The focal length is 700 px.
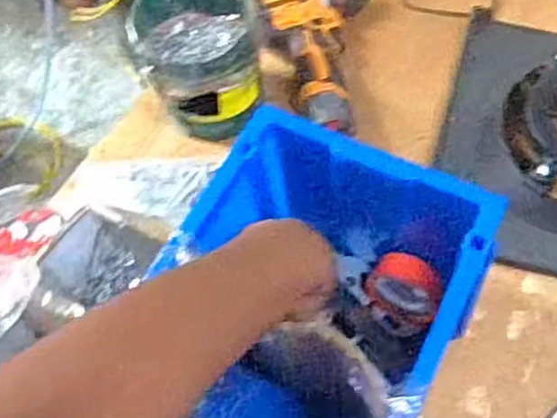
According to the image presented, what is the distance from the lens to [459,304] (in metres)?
0.458

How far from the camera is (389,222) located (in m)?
0.555

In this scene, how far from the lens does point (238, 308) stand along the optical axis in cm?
43.4

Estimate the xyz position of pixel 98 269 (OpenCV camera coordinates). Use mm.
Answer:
(-159, 53, 667)

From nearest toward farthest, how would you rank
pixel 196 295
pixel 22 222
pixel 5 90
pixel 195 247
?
1. pixel 196 295
2. pixel 195 247
3. pixel 22 222
4. pixel 5 90

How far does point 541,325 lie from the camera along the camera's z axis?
0.613 m

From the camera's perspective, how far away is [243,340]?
43.3 centimetres

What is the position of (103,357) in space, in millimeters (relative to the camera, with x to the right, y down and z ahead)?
(-86, 74, 373)

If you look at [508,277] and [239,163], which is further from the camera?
[508,277]

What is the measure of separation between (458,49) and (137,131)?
1.193 feet

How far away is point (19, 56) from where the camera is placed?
2.019m

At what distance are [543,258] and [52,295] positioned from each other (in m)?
0.426

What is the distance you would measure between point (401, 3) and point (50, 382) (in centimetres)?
61.9

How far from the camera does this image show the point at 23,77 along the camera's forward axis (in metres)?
1.977

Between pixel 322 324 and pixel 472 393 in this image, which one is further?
pixel 472 393

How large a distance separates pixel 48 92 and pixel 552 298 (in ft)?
4.797

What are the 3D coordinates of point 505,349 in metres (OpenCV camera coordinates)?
(0.202, 0.125, 0.607)

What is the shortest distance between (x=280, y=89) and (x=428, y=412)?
1.306ft

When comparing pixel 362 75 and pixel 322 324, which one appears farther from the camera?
pixel 362 75

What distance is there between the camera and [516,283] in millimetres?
635

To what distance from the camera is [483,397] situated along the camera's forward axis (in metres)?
0.585

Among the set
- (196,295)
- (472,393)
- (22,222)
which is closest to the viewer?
(196,295)

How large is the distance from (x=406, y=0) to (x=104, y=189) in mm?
405
